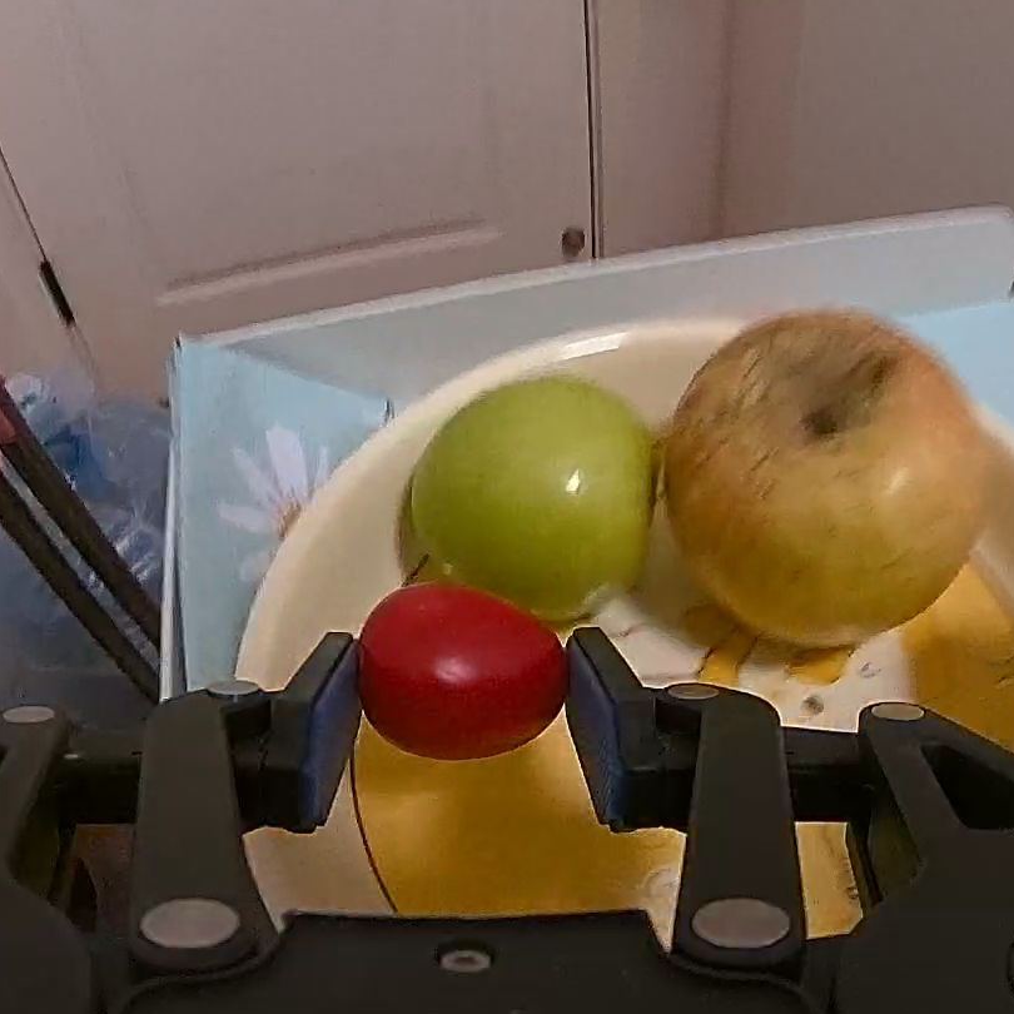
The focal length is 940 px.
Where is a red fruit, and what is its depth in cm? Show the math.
Position in the image: (461, 674)
Endpoints: (463, 587), (463, 759)
Size in the image = 759 - 587 = 172 px
Actual size ≈ 2.7 cm
Distance from the camera = focal length · actual size / size in the image = 940 · 2.7 / 172 = 14.8 cm
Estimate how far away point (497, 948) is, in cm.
6.0
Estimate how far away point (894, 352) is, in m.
0.180
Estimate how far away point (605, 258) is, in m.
1.352
